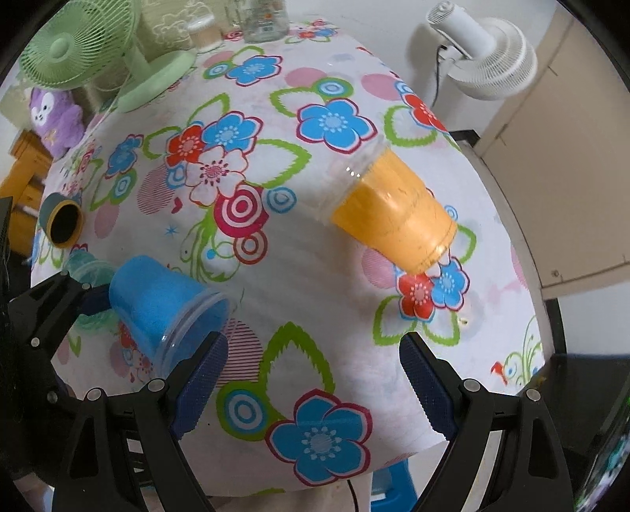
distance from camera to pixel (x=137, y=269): 131 millimetres
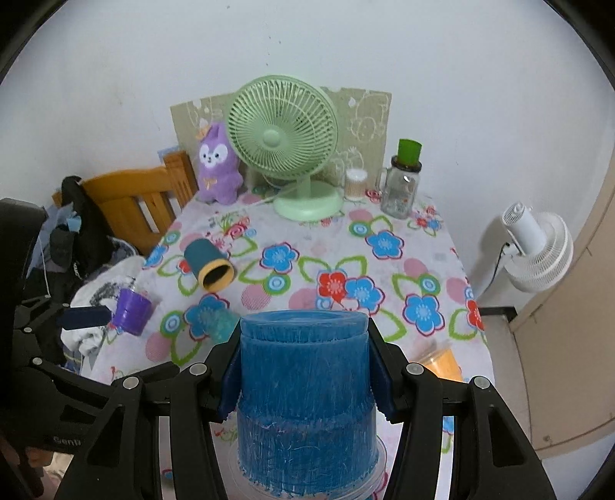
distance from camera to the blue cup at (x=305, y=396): 66 millimetres
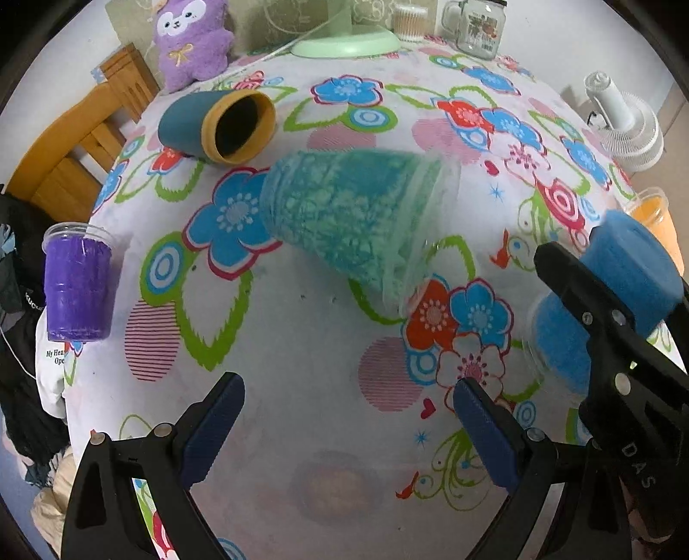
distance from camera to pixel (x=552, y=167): 172 millimetres
